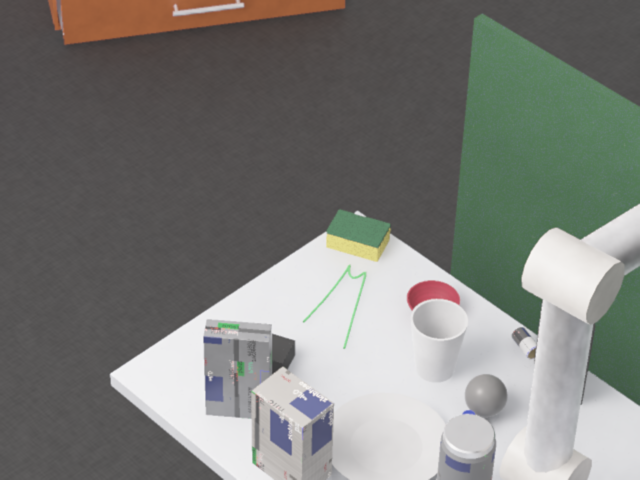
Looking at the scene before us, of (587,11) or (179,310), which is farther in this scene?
(587,11)

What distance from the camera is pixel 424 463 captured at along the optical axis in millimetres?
2885

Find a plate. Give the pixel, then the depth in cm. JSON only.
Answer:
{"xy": [386, 438], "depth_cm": 292.6}

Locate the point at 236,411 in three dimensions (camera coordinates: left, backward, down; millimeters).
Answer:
(128, -2945, 263)

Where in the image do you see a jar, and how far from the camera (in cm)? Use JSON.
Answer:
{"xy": [467, 449], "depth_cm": 271.8}

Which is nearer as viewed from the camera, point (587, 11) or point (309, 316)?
point (309, 316)

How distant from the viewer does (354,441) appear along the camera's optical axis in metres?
2.92

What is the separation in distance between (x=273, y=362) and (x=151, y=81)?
1648 millimetres

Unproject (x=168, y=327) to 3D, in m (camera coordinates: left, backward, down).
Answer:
(0.310, -3.934, 0.179)

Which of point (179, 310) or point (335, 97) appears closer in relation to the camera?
point (179, 310)

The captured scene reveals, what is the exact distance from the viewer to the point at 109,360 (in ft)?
12.68

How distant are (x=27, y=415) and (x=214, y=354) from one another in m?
1.00

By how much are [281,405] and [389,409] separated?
0.26 m

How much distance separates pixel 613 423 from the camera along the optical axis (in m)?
2.96

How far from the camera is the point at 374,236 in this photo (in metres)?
3.20

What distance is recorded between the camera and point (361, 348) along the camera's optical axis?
3.07 meters

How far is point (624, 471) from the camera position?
289.4 cm

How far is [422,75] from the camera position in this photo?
455.1 centimetres

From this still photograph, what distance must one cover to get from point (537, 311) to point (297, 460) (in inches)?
35.33
